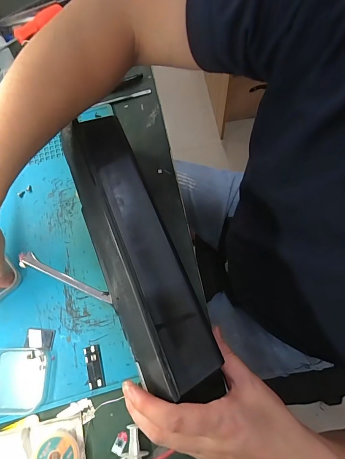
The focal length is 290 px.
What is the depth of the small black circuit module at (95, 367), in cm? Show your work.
Endpoints: (90, 345), (97, 388)
Physical size ≈ 4.8 cm
Size in pixels = √((97 − 90)² + (388 − 345)²) = 44 px
Distance = focal length × physical size / size in pixels = 290 × 4.8 / 44 = 31.6 cm
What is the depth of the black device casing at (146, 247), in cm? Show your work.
Endpoints: (84, 120), (196, 402)
Physical size ≈ 32.3 cm
Size in pixels = √((196 − 84)² + (402 − 120)²) = 303 px
Distance = focal length × physical size / size in pixels = 290 × 32.3 / 303 = 30.9 cm
